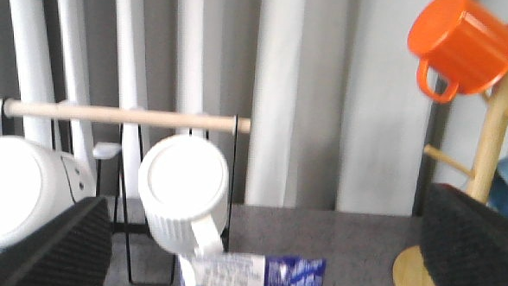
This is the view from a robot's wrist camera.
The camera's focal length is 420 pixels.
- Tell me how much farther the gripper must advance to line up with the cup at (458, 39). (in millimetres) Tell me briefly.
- Around 263 mm to go.
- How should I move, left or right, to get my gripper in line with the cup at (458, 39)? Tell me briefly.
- right
